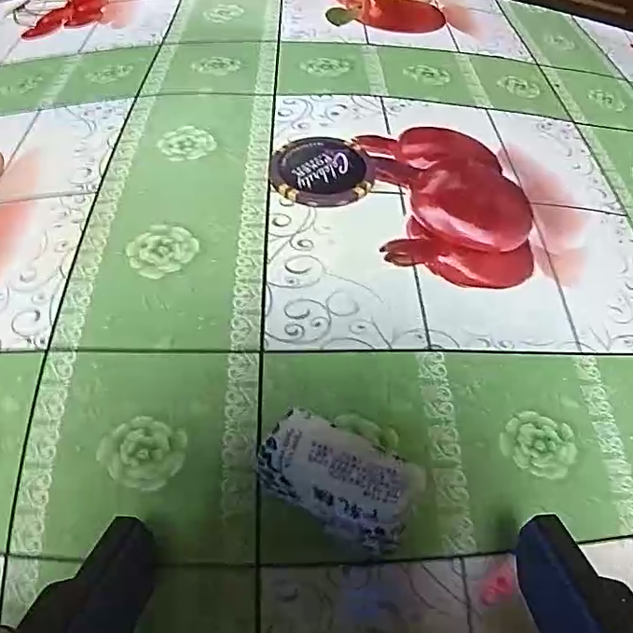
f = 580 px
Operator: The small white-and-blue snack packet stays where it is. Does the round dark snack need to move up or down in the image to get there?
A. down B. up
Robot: A
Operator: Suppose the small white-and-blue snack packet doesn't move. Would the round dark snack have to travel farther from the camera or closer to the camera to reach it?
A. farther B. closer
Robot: B
